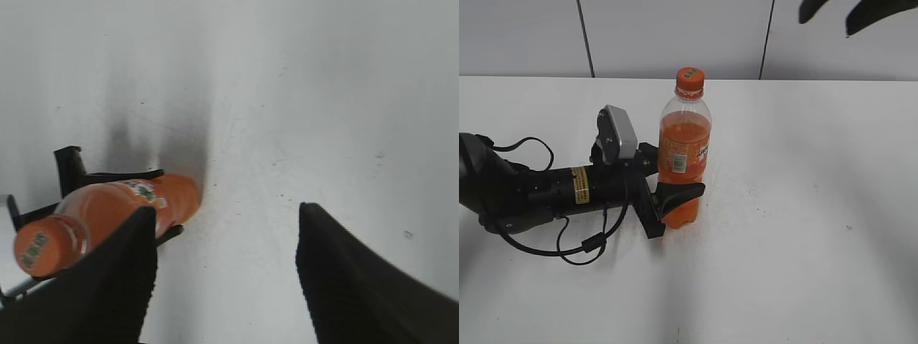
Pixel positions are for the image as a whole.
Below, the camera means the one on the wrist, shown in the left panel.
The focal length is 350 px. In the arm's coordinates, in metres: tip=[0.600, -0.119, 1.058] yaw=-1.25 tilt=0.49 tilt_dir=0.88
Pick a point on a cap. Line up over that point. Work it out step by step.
Cap: at (40, 248)
Spot straight below the gripper: (290, 176)
Offset right in the picture ≈ -0.113 m
Offset up in the picture ≈ -0.024 m
Picture right, in the arm's axes = (cos(yaw), sin(yaw)) = (cos(-1.25), sin(-1.25)) = (0.315, -0.949)
Picture up, in the arm's axes = (-sin(yaw), cos(yaw)) = (0.949, 0.315)
Move = offset right × picture right + offset up × picture up = -0.113 × (0.315, -0.949) + (-0.024) × (0.949, 0.315) = (-0.058, 0.100) m
New position = tip + move = (0.600, -0.119) + (-0.058, 0.100) = (0.542, -0.019) m
Length of the move = √((-0.058)² + 0.100²) = 0.116 m
Lined up before the move (within 0.02 m)? 0.116 ≥ 0.02, so no
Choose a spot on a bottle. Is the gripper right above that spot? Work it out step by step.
Bottle: at (107, 211)
Spot straight below the gripper: (290, 176)
Offset right in the picture ≈ -0.105 m
Offset up in the picture ≈ -0.011 m
Picture right, in the arm's axes = (cos(yaw), sin(yaw)) = (cos(-1.25), sin(-1.25)) = (0.315, -0.949)
Picture up, in the arm's axes = (-sin(yaw), cos(yaw)) = (0.949, 0.315)
Move = offset right × picture right + offset up × picture up = -0.105 × (0.315, -0.949) + (-0.011) × (0.949, 0.315) = (-0.044, 0.096) m
New position = tip + move = (0.600, -0.119) + (-0.044, 0.096) = (0.556, -0.023) m
Length of the move = √((-0.044)² + 0.096²) = 0.106 m
Lined up (within 0.02 m)? 0.106 ≥ 0.02, so no
